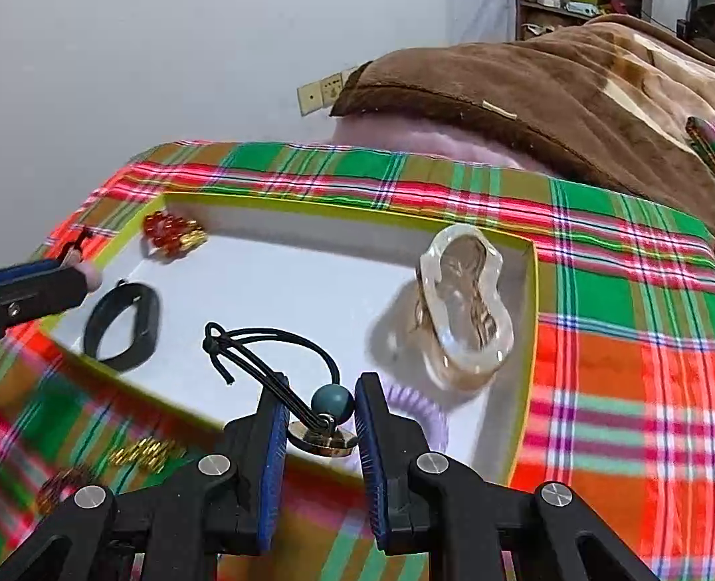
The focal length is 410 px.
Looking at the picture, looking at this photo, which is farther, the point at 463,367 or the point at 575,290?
the point at 575,290

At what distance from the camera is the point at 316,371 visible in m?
0.209

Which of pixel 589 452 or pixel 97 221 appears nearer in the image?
pixel 589 452

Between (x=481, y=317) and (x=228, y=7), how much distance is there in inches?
39.04

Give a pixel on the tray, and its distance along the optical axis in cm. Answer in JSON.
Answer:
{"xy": [524, 316], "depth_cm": 19.9}

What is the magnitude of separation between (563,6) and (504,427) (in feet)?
7.496

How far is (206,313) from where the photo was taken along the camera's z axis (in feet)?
0.802

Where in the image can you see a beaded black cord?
(333, 403)

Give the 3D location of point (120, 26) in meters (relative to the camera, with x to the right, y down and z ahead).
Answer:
(-0.490, -0.566, 0.627)

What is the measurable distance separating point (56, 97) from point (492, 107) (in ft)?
2.671

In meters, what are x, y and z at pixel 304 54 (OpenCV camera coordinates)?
(-0.138, -0.673, 1.024)

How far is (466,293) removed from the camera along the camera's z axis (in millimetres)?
197

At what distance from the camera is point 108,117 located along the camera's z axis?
2.364 feet

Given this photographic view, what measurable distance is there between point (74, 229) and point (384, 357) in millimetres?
331

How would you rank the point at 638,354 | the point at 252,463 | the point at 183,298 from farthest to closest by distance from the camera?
1. the point at 183,298
2. the point at 638,354
3. the point at 252,463

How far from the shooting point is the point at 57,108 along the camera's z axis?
616mm

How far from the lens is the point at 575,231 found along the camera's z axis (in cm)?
26.8

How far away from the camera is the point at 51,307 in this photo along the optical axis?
0.438 ft

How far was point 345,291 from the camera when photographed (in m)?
0.247
